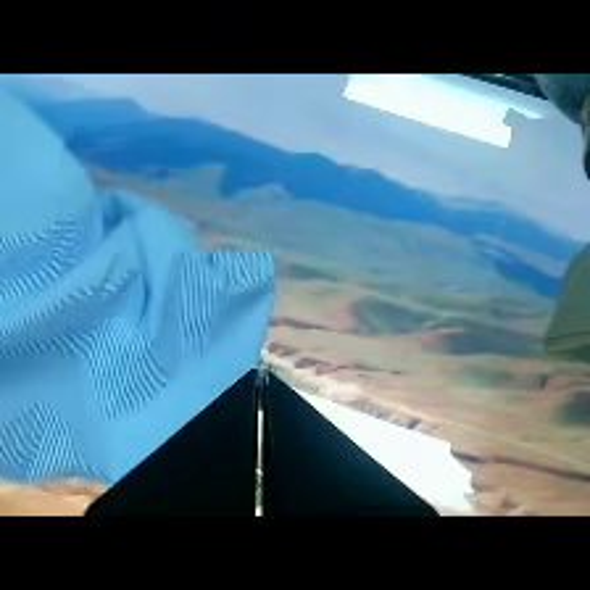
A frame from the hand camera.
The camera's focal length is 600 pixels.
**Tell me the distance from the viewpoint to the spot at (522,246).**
Approx. 65.1 centimeters

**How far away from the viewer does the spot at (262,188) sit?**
Approx. 64.9 centimeters

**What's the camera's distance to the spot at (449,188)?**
Approx. 64.4 centimeters

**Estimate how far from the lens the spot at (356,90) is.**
Approx. 67.9 centimeters

